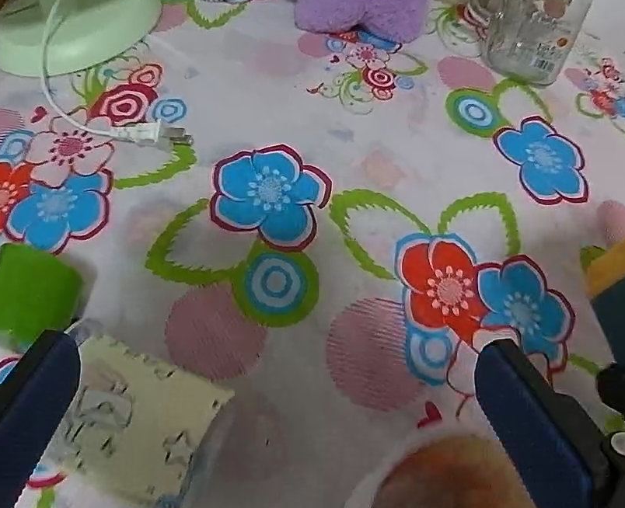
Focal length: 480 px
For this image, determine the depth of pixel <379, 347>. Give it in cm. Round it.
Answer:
25 cm
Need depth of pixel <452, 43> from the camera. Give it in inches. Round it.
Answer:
16 in
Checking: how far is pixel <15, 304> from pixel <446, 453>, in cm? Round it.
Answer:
20 cm
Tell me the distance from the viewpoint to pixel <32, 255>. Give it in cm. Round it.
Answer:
20 cm
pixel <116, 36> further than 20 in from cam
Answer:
No
